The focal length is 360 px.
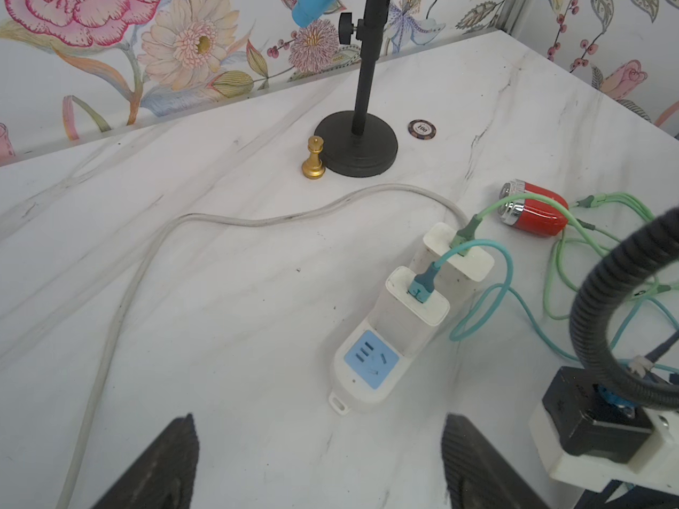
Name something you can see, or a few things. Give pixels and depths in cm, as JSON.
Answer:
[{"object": "power strip", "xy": [368, 365], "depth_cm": 29.2}, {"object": "gold pawn", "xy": [313, 159], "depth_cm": 42.5}, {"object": "chip", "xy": [422, 129], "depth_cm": 51.2}]

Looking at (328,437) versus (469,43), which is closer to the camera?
(328,437)

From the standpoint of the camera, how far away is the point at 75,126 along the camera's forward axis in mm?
435

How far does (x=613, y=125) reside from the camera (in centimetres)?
57.1

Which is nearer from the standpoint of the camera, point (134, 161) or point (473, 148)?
point (134, 161)

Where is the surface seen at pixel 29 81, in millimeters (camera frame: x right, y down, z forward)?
(-351, -184, 380)

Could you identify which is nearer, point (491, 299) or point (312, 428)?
point (312, 428)

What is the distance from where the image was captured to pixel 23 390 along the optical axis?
275 millimetres

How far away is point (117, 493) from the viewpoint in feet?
0.224

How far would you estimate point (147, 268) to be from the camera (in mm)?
344

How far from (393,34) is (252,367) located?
585mm

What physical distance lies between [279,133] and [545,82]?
476 millimetres

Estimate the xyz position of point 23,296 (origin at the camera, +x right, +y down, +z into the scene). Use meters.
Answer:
(-0.287, 0.035, 0.314)

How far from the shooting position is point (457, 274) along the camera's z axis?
0.945ft

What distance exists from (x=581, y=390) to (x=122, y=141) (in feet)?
1.635

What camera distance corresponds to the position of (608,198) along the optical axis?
0.471m

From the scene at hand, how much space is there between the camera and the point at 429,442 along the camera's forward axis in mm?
295

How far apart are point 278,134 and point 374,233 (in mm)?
189
